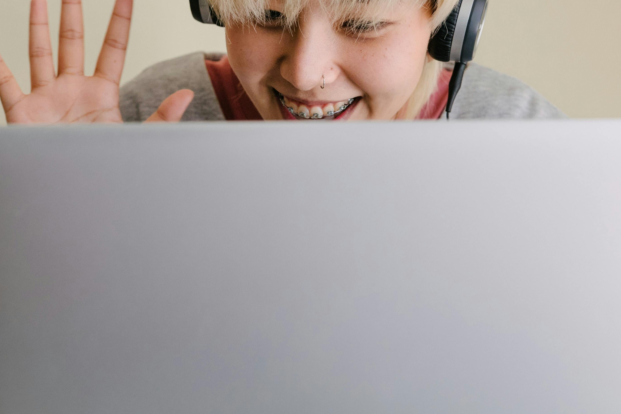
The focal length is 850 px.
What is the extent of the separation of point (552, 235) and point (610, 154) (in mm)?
47

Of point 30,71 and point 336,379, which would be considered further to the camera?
point 30,71

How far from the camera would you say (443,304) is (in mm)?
407

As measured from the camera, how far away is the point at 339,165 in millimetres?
401

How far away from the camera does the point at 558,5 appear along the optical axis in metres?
1.87

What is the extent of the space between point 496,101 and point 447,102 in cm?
18

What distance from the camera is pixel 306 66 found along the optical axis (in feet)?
3.11

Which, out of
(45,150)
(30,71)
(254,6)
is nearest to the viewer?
(45,150)

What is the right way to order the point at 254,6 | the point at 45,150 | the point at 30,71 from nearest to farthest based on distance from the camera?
the point at 45,150
the point at 254,6
the point at 30,71

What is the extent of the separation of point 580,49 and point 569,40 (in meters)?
0.03

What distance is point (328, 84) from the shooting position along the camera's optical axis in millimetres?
1000

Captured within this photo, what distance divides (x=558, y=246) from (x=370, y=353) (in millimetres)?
103

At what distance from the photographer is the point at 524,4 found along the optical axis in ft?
6.13

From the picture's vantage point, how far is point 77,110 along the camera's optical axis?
108 centimetres

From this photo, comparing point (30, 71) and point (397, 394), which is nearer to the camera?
point (397, 394)

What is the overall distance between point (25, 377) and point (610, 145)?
0.30 metres

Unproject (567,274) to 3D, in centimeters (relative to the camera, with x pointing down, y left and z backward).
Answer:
(3, -12, -41)

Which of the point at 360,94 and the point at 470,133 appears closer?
the point at 470,133

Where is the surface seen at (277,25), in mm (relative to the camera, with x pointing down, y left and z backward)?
(-211, 38, -979)

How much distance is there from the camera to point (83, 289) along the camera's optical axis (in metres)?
0.41

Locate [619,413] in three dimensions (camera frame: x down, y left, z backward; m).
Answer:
(0.10, -0.15, -0.41)

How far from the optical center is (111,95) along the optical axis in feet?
3.55

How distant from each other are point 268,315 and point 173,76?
1005 mm
